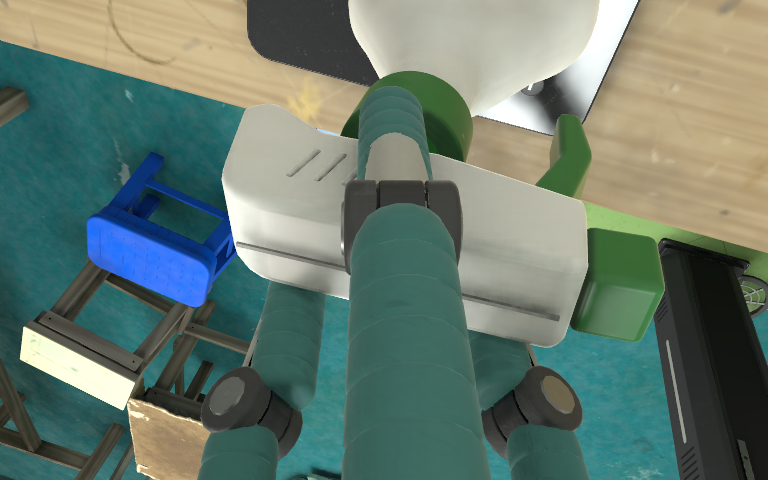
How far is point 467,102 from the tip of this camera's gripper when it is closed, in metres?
0.054

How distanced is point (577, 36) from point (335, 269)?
15.6 cm

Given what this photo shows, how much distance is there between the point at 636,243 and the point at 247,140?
8.5 centimetres

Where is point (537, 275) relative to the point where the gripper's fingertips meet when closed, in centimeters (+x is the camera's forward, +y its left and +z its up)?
(-3.1, -2.6, -0.8)

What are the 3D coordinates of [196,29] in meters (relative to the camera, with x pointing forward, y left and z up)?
(0.452, 0.151, 0.169)

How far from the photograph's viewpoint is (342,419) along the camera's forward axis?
2.299 meters

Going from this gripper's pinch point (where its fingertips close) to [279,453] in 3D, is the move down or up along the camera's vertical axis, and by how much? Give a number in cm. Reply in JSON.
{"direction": "down", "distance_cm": 4.3}

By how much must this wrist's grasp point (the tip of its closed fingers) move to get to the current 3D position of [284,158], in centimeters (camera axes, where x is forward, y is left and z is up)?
(-1.0, 2.3, 1.6)

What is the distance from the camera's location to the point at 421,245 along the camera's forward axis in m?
0.067

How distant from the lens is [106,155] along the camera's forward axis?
1.676 m

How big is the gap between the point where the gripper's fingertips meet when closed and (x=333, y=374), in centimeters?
205.4

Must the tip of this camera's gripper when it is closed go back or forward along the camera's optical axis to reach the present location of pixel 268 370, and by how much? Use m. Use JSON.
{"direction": "back", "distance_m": 0.022}

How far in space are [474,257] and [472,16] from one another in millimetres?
106

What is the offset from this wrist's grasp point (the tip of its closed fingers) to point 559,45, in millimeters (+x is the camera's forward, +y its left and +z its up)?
(75, -63, 70)

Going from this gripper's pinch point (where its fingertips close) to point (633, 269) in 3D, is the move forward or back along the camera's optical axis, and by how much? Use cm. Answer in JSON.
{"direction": "back", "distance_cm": 2.9}

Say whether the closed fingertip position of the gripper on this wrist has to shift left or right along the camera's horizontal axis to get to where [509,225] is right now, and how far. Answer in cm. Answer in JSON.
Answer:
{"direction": "right", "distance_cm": 2.2}

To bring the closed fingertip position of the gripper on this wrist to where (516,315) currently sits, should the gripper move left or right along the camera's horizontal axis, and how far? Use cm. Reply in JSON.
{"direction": "right", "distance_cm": 2.4}

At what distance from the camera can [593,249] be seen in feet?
0.348

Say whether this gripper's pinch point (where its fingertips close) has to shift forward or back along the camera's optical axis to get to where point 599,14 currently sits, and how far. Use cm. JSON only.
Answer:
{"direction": "forward", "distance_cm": 22.6}

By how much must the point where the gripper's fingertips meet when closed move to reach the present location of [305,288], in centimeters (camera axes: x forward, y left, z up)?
(-0.8, 1.9, -1.2)
